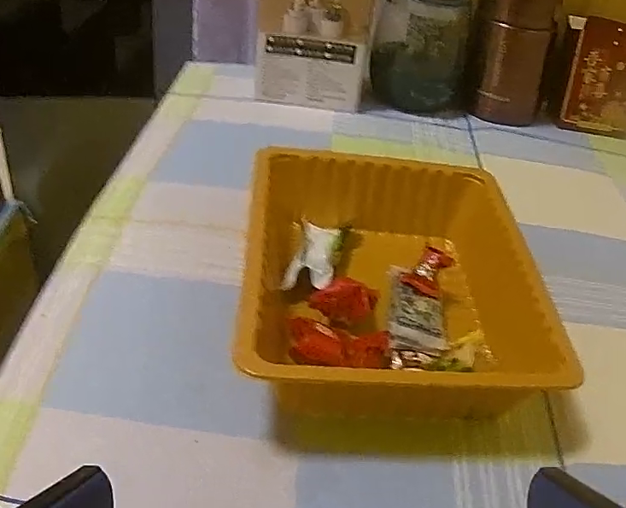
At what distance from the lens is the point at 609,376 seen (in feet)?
1.479

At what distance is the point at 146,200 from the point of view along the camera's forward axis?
591 millimetres

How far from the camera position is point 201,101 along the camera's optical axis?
2.566 ft

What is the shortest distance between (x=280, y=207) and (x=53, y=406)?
259 millimetres

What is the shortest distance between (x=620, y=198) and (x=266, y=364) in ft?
1.722

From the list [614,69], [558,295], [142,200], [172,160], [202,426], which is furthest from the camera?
[614,69]

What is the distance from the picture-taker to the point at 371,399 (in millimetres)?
378

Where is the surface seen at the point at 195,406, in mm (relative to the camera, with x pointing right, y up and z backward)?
(-76, -98, -400)

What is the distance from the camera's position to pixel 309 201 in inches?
22.24

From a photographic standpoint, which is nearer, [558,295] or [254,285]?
[254,285]

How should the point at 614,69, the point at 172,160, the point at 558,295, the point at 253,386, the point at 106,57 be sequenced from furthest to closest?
the point at 106,57
the point at 614,69
the point at 172,160
the point at 558,295
the point at 253,386

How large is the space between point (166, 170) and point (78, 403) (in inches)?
12.01

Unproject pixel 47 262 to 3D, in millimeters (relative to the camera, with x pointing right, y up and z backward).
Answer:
(-529, -9, -1202)

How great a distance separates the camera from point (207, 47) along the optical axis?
1745 millimetres

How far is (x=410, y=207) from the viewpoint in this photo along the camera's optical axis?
57.1 cm

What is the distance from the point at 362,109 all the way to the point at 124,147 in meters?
0.460

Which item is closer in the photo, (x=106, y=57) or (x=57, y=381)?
(x=57, y=381)

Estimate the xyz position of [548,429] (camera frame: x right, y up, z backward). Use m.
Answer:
(0.163, -0.118, -0.407)

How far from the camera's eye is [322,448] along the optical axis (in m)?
0.381

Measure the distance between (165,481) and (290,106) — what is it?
543 millimetres

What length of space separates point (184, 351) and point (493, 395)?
21.2 cm

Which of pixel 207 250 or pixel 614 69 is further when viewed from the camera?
pixel 614 69

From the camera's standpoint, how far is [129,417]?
0.387 meters
